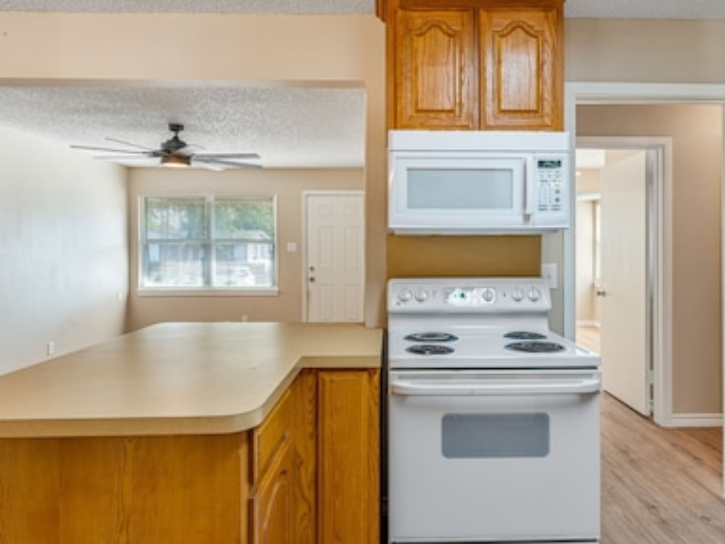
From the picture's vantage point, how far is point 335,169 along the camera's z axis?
319 inches

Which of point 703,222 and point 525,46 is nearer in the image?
point 525,46

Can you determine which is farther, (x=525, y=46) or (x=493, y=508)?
(x=525, y=46)

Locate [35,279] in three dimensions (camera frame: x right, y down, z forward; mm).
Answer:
(-3002, 75, 6066)

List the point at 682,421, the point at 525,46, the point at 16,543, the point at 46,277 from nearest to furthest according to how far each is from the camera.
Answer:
1. the point at 16,543
2. the point at 525,46
3. the point at 682,421
4. the point at 46,277

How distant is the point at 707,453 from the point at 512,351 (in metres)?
2.32

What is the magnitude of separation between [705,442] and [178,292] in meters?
6.19

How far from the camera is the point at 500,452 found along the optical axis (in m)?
2.07

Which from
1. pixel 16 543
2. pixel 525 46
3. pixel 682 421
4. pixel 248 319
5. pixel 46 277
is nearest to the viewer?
pixel 16 543

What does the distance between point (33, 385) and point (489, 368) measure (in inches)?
51.2

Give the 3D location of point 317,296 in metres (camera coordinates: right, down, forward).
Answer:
(-0.56, 0.31, 8.09)

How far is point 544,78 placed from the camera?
2.56 m

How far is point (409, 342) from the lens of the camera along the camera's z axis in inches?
95.2

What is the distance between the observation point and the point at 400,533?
2.10m

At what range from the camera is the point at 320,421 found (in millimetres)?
2169

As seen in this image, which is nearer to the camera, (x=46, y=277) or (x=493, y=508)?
(x=493, y=508)

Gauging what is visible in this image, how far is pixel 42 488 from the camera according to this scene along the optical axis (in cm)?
146

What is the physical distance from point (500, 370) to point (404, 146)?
936 millimetres

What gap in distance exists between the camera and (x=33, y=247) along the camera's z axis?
19.8 feet

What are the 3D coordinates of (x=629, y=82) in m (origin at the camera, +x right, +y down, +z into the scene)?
(1.25, -0.88, 2.94)

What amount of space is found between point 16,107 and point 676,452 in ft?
16.8

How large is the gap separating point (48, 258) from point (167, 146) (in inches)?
80.3

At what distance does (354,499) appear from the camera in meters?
2.17
